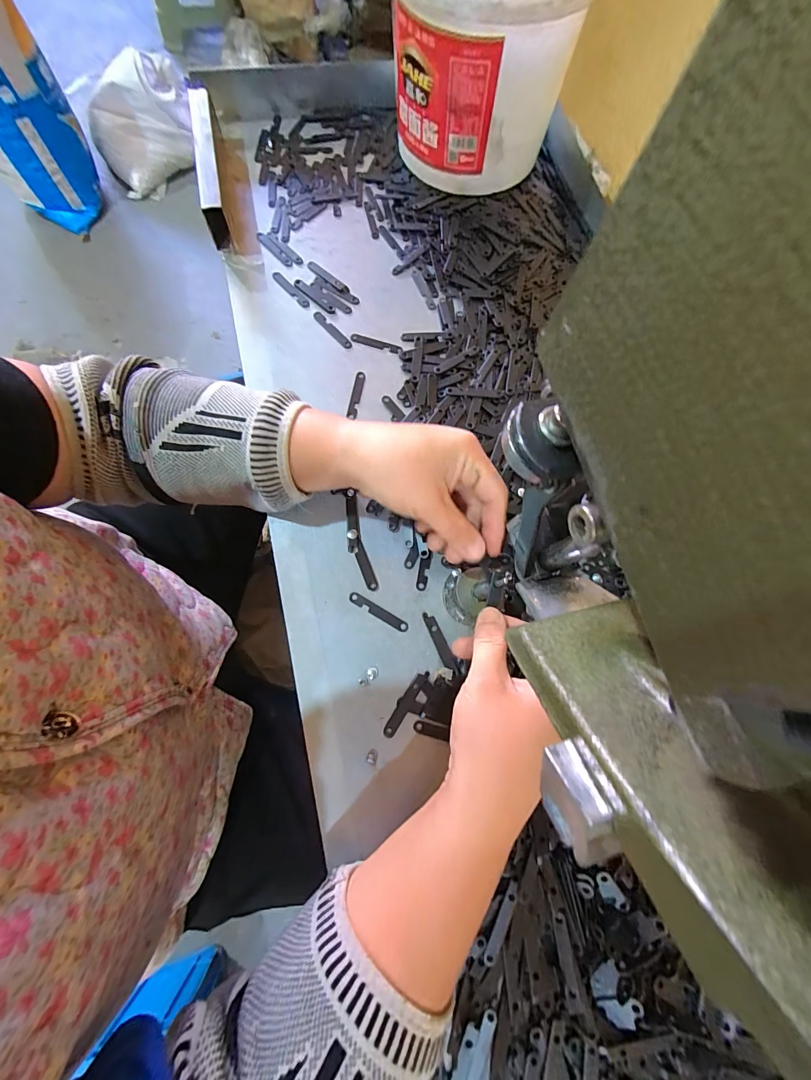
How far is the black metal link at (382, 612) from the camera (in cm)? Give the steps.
Endpoints: (349, 594), (407, 630)
Physical size ≈ 5.4 cm
Size in pixels = √((407 − 349)² + (630 − 594)²) = 68 px
Focal length ≈ 380 px
Distance from the camera = focal length × physical size / size in pixels = 380 × 5.4 / 68 = 30.2 cm
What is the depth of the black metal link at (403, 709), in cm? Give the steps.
Endpoints: (428, 673), (387, 738)
Physical size ≈ 5.8 cm
Size in pixels = √((428 − 387)² + (738 − 673)²) = 77 px
Distance from the camera = focal length × physical size / size in pixels = 380 × 5.8 / 77 = 28.6 cm
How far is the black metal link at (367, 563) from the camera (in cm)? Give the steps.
Endpoints: (358, 541), (377, 590)
Physical size ≈ 4.2 cm
Size in pixels = √((377 − 358)² + (590 − 541)²) = 53 px
Distance from the camera = focal length × physical size / size in pixels = 380 × 4.2 / 53 = 30.1 cm
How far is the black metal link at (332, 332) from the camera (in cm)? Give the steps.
Endpoints: (313, 313), (351, 348)
Physical size ≈ 5.0 cm
Size in pixels = √((351 − 313)² + (348 − 313)²) = 52 px
Distance from the camera = focal length × physical size / size in pixels = 380 × 5.0 / 52 = 36.5 cm
